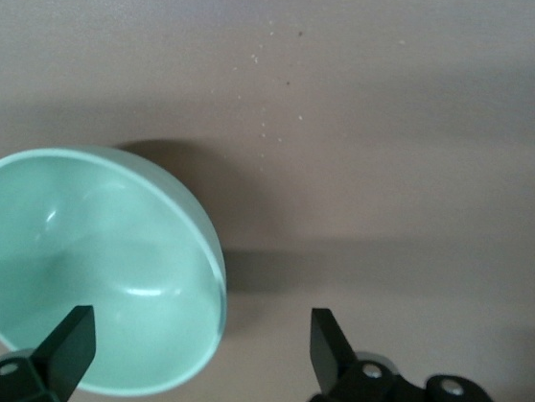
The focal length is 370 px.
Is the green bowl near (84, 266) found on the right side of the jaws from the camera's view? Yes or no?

No.

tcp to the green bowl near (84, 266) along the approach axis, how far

About 63 millimeters.

